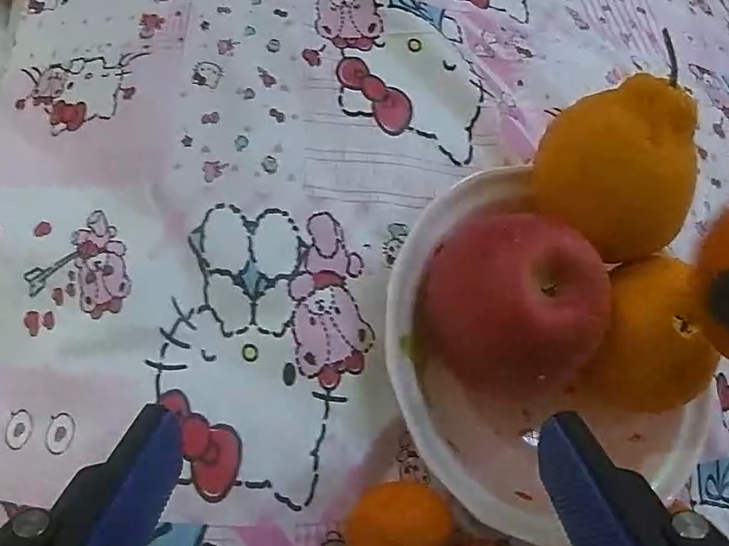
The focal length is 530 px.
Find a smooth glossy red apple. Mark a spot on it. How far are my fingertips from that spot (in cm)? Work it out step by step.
Where the fingertips would meet: at (358, 412), depth: about 13.1 cm
Smooth glossy red apple: at (516, 291), depth: about 20.2 cm
Ahead = object depth - fingertip depth = 20.2 - 13.1 = 7.1 cm
Right of the fingertips: about 6.2 cm
Down from the fingertips: about -2.8 cm
Distance = sqrt(ahead^2 + right^2 + down^2) = sqrt(7.1^2 + 6.2^2 + (-2.8)^2) = 9.8 cm
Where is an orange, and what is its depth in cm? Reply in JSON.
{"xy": [617, 158], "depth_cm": 21.1}
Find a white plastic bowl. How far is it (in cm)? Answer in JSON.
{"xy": [477, 447], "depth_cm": 23.3}
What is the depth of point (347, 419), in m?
0.224
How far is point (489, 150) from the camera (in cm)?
30.1
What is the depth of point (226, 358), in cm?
22.5
